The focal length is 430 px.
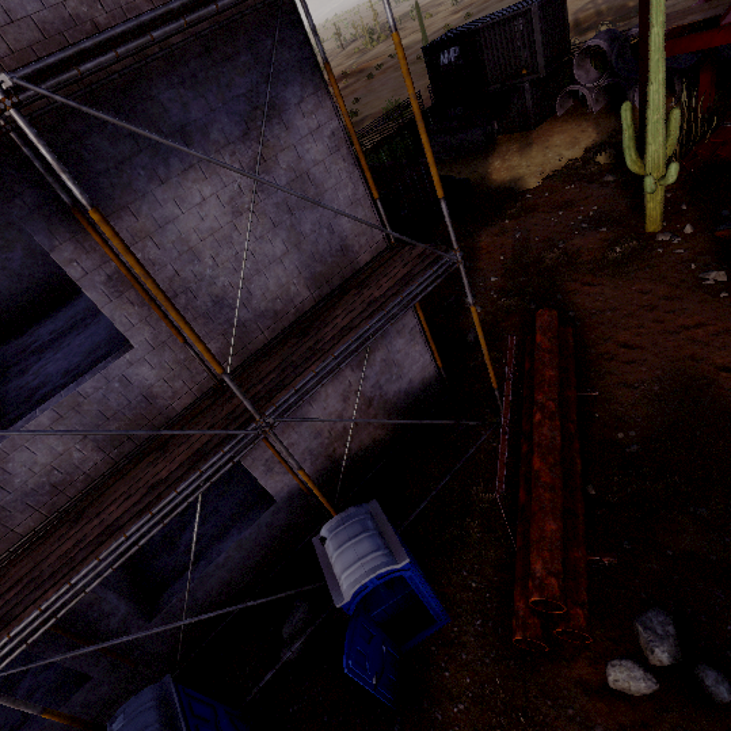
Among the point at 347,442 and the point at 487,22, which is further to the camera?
the point at 487,22

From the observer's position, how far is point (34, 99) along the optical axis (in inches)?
179

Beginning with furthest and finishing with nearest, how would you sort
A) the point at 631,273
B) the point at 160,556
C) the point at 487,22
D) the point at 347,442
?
the point at 487,22, the point at 631,273, the point at 160,556, the point at 347,442

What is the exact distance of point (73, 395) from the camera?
18.8 ft

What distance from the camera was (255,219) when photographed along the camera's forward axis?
21.6ft

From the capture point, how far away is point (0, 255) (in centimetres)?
1393

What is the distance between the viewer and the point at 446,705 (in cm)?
621

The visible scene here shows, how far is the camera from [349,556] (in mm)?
5845

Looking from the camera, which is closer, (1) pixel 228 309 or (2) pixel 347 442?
(1) pixel 228 309

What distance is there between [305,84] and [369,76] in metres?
86.1

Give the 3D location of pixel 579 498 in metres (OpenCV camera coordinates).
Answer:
(3.54, 2.21, 7.20)

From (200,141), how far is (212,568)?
705 cm

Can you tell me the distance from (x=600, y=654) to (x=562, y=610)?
0.83 metres

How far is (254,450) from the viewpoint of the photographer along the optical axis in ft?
25.3

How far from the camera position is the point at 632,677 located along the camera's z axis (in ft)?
18.3

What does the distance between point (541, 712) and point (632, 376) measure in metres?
6.51

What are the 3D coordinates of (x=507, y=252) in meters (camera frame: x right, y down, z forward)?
(4.75, -3.76, 14.77)

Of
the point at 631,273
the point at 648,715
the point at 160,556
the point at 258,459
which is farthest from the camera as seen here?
the point at 631,273

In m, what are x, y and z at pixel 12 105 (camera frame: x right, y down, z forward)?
(-2.75, -2.02, 3.39)

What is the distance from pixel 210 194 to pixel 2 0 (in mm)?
2588

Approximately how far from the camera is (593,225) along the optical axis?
13.9 metres

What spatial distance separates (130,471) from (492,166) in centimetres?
1956
